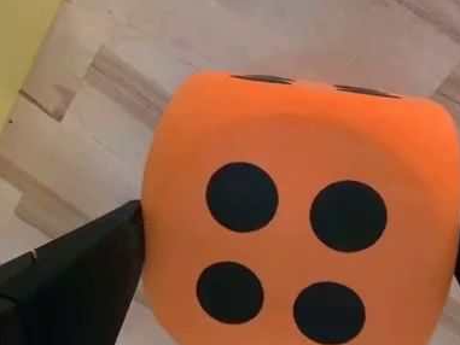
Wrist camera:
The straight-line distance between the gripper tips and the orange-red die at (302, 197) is 0.8 in.
